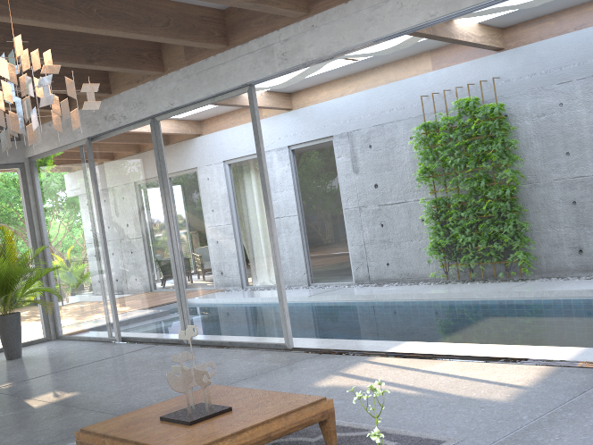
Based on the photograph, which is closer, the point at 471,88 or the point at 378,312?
the point at 378,312

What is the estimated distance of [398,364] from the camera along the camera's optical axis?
6.70 metres

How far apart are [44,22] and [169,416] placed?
3812 mm

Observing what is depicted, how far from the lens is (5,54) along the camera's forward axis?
7603 millimetres

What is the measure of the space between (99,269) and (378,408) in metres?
6.15

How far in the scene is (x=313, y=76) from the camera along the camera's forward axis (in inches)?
494

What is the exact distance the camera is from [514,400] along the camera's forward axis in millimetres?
5126

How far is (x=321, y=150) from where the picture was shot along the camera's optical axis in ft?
43.8

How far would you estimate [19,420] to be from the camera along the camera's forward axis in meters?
6.65

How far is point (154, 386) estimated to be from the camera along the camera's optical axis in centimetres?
725

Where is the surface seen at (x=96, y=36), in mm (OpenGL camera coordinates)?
(-2099, 1958, -8299)

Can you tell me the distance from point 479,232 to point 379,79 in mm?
2959

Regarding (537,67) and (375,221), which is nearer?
(537,67)

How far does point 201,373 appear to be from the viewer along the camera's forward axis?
4.47 meters

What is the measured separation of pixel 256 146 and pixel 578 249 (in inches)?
182

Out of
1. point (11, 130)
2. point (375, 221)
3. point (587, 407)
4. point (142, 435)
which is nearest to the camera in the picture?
point (11, 130)

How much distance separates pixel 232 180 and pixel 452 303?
3.41m

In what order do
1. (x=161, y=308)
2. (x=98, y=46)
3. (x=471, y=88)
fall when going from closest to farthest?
1. (x=98, y=46)
2. (x=161, y=308)
3. (x=471, y=88)

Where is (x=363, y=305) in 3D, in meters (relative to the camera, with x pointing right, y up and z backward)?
(0.94, -1.15, -11.06)

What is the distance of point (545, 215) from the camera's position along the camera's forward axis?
1043 centimetres

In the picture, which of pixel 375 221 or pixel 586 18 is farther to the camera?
pixel 375 221

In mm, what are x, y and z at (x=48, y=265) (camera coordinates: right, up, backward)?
(-3683, -643, -11706)

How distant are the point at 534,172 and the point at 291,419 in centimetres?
715
